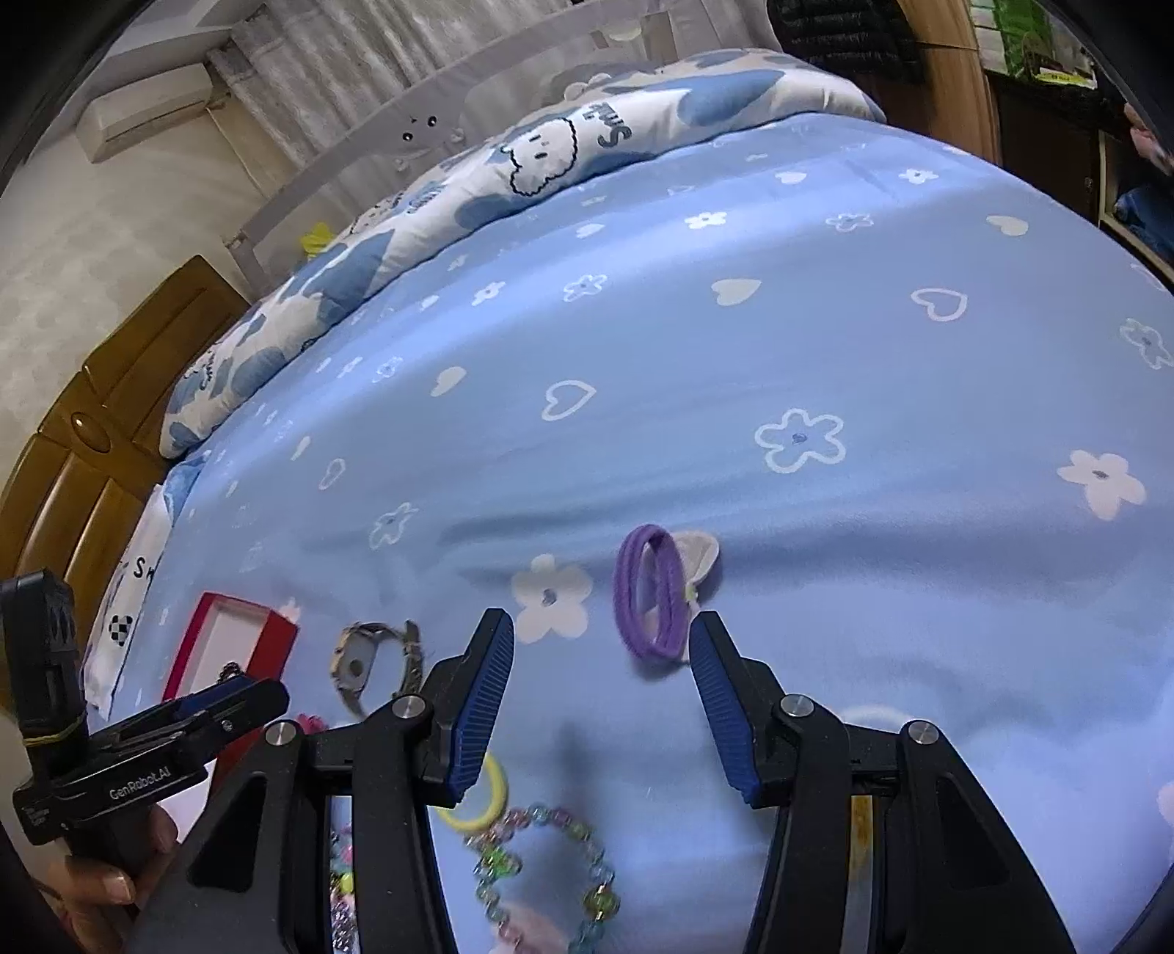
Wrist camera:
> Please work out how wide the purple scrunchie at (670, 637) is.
About 1.0 inches.
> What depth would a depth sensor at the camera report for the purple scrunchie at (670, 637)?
About 6.1 inches.
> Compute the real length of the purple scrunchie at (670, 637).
About 1.9 inches.
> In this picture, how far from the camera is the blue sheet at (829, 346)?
About 8.3 inches.
